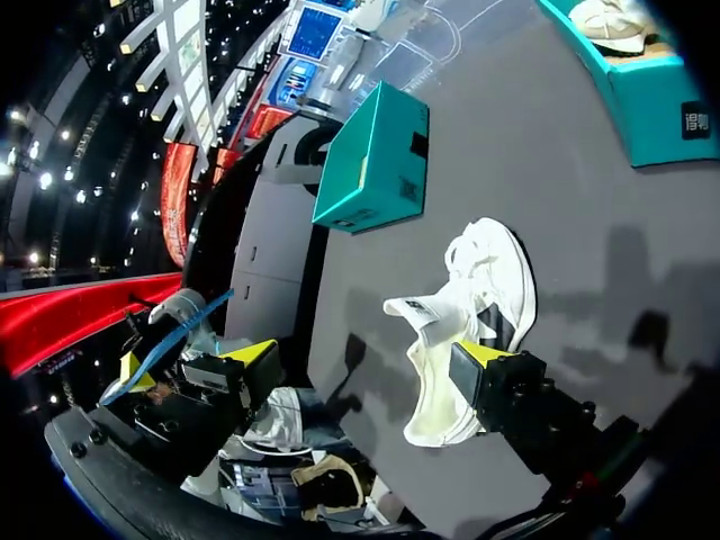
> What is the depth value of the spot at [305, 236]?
263.0 cm
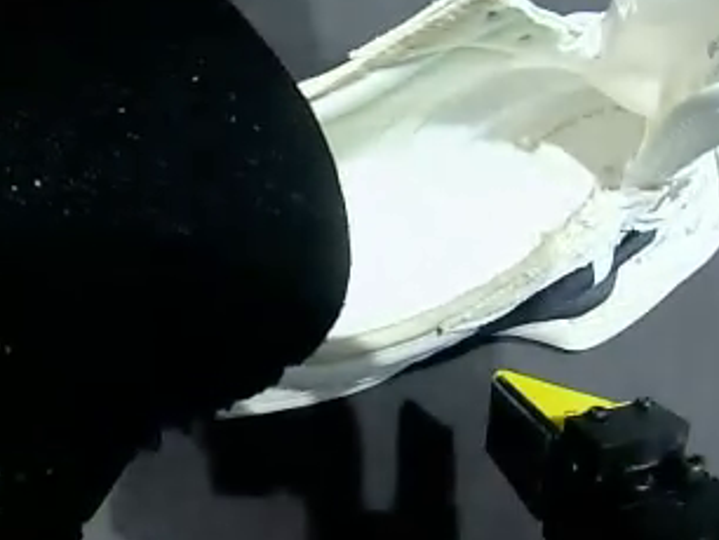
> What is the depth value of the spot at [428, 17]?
10.8 cm
